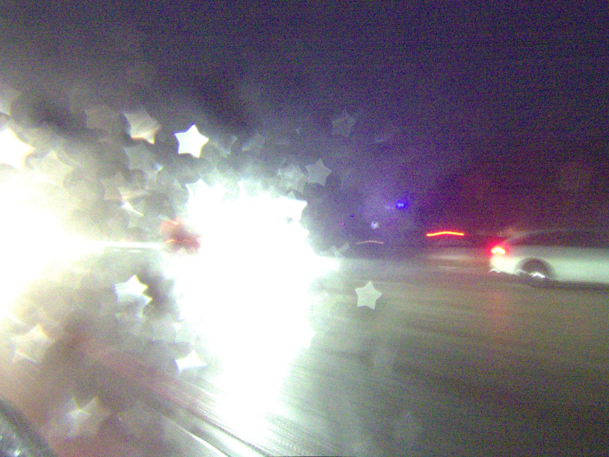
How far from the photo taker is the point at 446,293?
8.77 m

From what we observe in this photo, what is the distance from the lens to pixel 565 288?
8.92 meters

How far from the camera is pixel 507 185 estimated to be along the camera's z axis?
48681 millimetres

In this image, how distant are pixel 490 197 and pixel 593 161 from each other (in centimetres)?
1271

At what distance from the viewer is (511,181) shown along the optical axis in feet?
163

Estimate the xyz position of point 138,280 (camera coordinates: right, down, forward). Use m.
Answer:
(-5.37, 1.65, 12.47)

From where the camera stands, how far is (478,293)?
841cm

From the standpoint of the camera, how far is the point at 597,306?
275 inches

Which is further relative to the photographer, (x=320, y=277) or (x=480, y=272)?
(x=320, y=277)

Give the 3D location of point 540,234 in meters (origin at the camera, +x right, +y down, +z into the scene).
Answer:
(5.98, 0.16, 9.45)

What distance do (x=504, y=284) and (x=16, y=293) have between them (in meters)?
12.9

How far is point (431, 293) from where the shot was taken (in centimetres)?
1101

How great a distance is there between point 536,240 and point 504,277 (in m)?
1.19

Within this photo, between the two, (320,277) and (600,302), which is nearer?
(600,302)

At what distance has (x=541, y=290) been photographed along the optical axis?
8950 mm

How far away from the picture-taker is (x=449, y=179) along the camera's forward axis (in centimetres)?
5813

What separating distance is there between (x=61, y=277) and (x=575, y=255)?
15.9 m

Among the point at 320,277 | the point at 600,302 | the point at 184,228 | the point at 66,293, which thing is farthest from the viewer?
the point at 184,228

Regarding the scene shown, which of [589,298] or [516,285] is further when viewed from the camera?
[516,285]

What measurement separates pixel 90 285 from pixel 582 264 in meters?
13.4

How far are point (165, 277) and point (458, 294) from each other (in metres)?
9.49

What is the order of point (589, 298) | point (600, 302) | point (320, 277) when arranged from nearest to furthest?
point (600, 302) → point (589, 298) → point (320, 277)

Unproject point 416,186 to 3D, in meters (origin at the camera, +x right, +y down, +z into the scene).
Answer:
(15.17, -5.48, 50.86)
